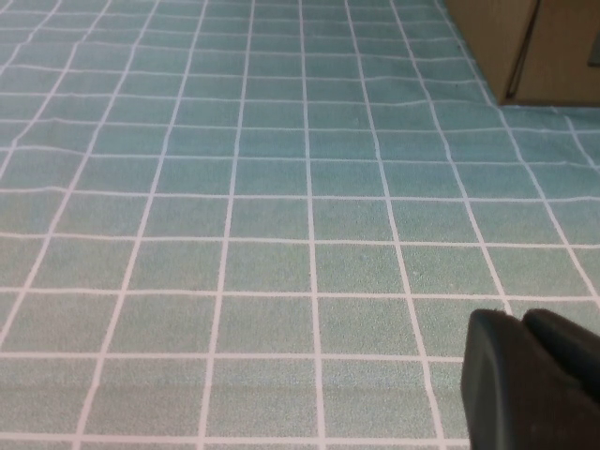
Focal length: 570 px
Query: Are the camera and the spot at 578,296 separated by more than 0.2 metres? (Y/N)
Result: Y.
Query: Are the camera and the spot at 76,183 separated by more than 0.6 metres? (Y/N)
Result: N.
Query: Are the camera and the spot at 511,349 separated by more than 0.042 metres? (Y/N)
Result: Y.
